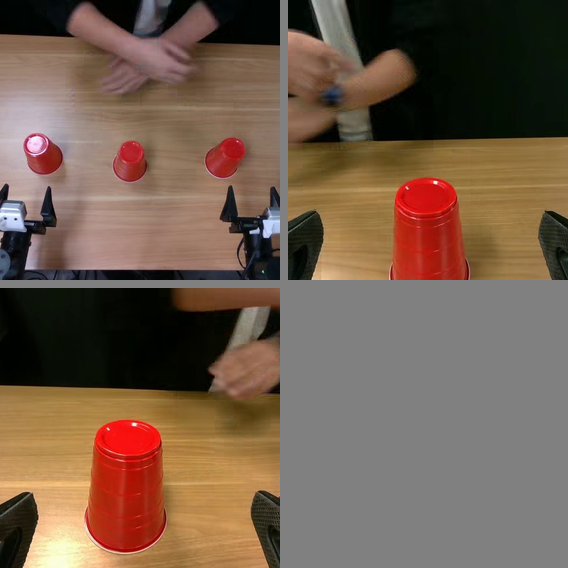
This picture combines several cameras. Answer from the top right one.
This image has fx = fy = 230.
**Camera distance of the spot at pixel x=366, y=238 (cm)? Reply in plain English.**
32.4 cm, roughly.

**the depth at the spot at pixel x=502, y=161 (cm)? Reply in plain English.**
Close to 51.5 cm.

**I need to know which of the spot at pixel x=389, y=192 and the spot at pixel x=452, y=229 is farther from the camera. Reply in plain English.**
Looks like the spot at pixel x=389, y=192.

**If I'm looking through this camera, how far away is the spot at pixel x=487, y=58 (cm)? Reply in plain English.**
77.9 cm or so.

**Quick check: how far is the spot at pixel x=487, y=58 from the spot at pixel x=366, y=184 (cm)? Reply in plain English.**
They're about 59.3 cm apart.

